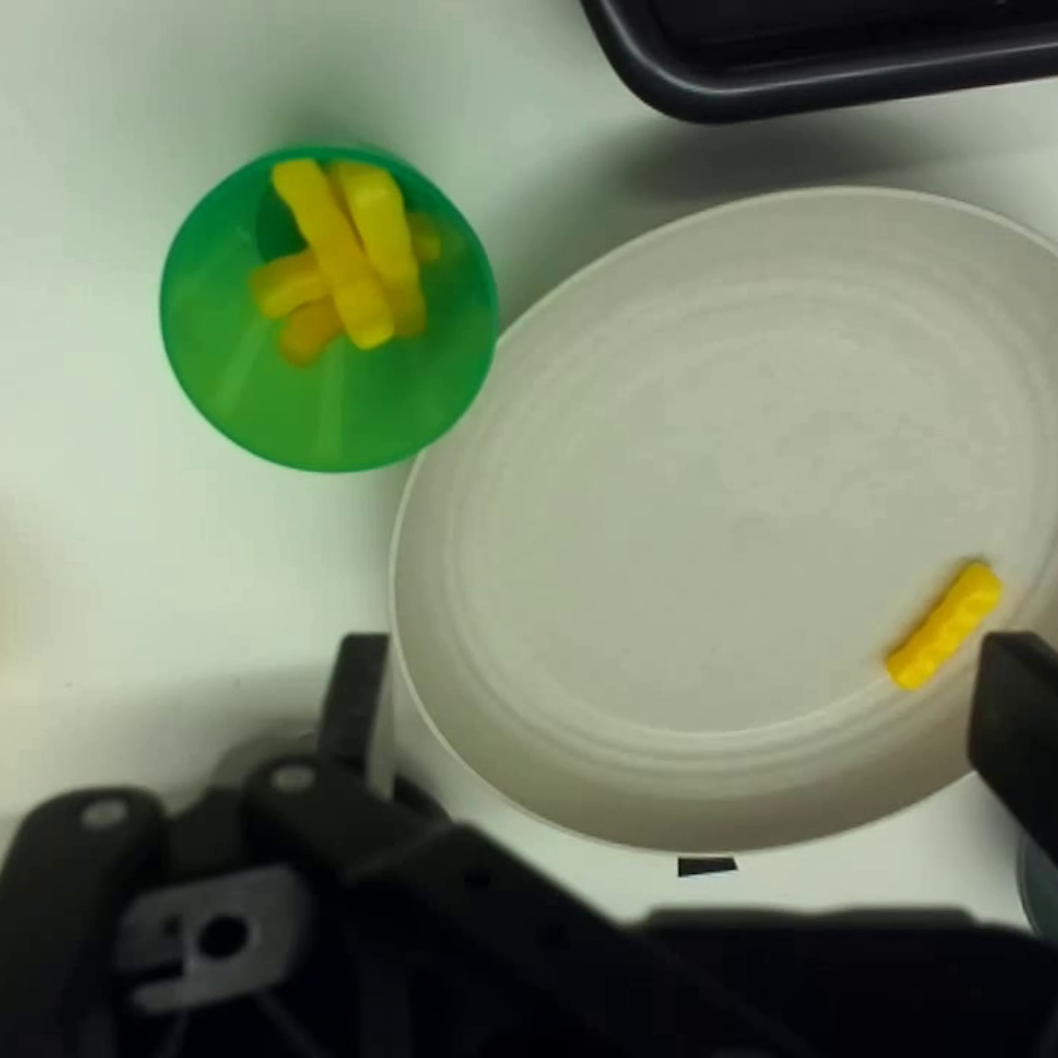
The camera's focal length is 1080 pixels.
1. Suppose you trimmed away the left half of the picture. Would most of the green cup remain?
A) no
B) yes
A
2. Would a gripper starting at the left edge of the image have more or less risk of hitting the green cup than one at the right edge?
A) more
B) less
A
